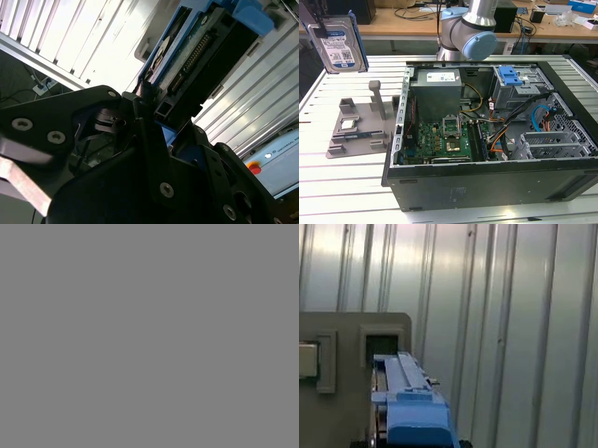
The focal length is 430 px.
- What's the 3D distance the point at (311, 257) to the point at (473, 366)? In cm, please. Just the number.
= 19
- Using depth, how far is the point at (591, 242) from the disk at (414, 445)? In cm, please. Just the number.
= 38
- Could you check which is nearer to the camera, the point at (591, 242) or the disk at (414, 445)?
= disk at (414, 445)
